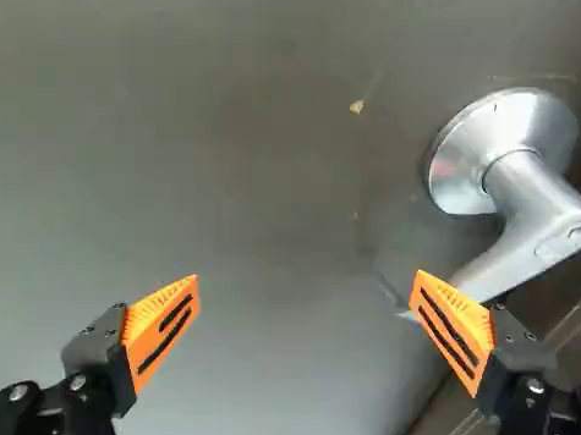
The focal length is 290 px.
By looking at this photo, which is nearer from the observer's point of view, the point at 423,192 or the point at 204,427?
the point at 423,192

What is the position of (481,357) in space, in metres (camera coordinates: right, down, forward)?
(0.077, 0.057, 0.116)

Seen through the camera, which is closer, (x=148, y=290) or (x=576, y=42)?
(x=576, y=42)

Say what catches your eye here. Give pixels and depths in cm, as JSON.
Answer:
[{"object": "door", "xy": [206, 130], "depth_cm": 16.5}, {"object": "handle", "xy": [536, 215], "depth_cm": 13.0}]

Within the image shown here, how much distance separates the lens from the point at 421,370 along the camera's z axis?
0.319 metres

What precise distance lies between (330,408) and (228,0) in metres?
0.441

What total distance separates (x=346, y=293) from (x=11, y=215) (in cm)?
25.9

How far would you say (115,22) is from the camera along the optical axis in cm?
13.7

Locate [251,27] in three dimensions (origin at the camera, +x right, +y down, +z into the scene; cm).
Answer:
(-1.8, -8.7, 13.4)

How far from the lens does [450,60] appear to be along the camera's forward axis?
0.135 meters

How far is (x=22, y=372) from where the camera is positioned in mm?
369

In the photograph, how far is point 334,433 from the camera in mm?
438

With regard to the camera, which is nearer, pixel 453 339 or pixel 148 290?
pixel 453 339

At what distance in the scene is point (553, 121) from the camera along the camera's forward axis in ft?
0.484

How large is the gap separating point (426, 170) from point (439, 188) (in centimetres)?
1.4

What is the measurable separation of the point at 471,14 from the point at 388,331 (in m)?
0.250

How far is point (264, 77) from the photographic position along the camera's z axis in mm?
146

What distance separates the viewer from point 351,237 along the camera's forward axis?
0.207 m
